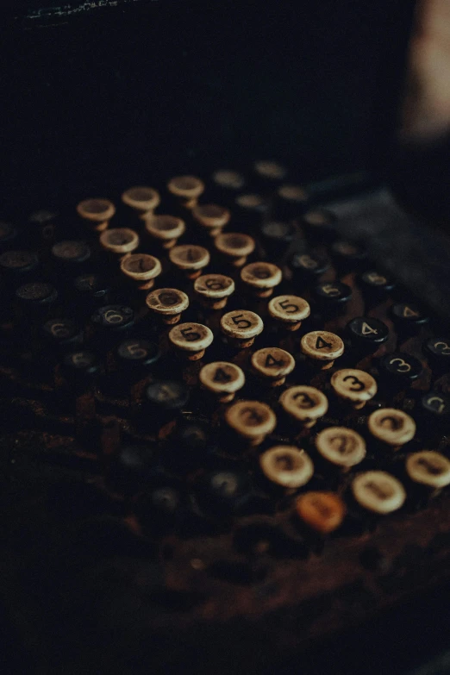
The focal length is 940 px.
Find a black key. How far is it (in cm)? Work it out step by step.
Location: (223, 491)
Opposite edges: (198, 500), (249, 483)
Size in the image = sqrt((249 - 198)**2 + (500 - 483)**2) = 54 px
Real size ~ 1.3 cm
Depth = focal length * real size / size in the image = 940 * 1.3 / 54 = 22.6 cm
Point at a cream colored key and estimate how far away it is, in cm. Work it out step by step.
Location: (378, 491)
Opposite edges: (352, 483), (403, 501)
Size in the image = sqrt((403 - 352)**2 + (501 - 483)**2) = 54 px
Real size ~ 1.3 cm
Depth = focal length * real size / size in the image = 940 * 1.3 / 54 = 22.6 cm
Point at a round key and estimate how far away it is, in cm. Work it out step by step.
Location: (286, 466)
Opposite edges: (259, 458), (312, 474)
Size in the image = sqrt((312 - 259)**2 + (474 - 458)**2) = 55 px
Real size ~ 1.3 cm
Depth = focal length * real size / size in the image = 940 * 1.3 / 55 = 22.2 cm
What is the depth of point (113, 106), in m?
0.281
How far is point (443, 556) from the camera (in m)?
0.228
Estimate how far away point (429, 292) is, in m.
0.296
